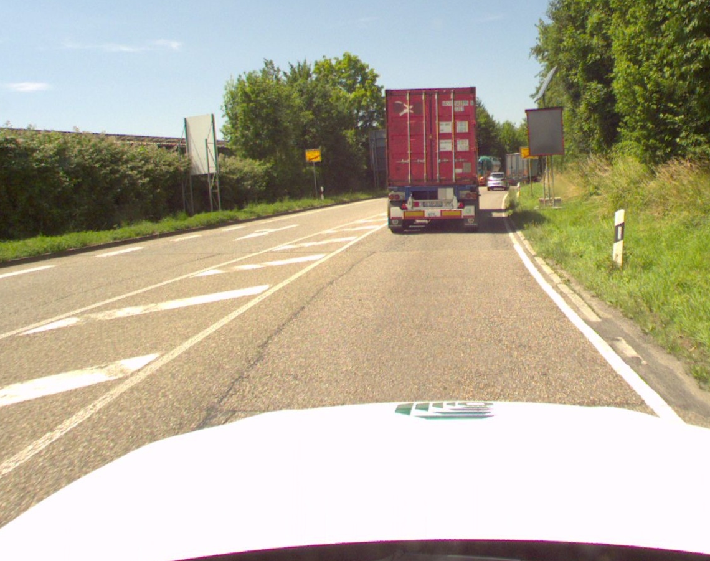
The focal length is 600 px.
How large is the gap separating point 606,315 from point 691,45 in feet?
24.8

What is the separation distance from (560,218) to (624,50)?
494 centimetres

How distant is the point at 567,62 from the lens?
24359 millimetres

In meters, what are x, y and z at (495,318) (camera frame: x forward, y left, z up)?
(6.26, -1.48, -0.38)

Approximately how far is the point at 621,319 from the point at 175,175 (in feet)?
68.5

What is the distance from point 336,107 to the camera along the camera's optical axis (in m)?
44.7

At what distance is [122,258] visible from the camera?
42.0 feet

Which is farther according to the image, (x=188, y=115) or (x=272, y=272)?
(x=188, y=115)

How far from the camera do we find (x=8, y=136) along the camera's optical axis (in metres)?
16.3

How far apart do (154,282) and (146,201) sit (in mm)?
12340

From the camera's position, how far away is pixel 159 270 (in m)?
11.0

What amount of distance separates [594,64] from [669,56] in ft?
38.2

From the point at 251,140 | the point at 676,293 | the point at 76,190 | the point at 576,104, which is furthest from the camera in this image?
the point at 251,140

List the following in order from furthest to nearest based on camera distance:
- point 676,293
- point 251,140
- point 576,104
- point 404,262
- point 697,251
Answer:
point 251,140, point 576,104, point 404,262, point 697,251, point 676,293

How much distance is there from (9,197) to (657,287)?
1609 cm

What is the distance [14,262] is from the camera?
42.9 ft

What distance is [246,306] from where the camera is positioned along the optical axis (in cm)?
757

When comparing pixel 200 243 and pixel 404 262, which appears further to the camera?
pixel 200 243

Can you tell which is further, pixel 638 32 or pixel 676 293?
pixel 638 32

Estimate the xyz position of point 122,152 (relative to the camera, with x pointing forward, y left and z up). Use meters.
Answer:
(21.33, 7.77, 4.36)

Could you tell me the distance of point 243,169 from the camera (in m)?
30.1

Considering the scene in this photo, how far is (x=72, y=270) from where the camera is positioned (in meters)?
11.4

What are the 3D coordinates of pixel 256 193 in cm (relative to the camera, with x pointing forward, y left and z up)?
(3091, 475, 435)
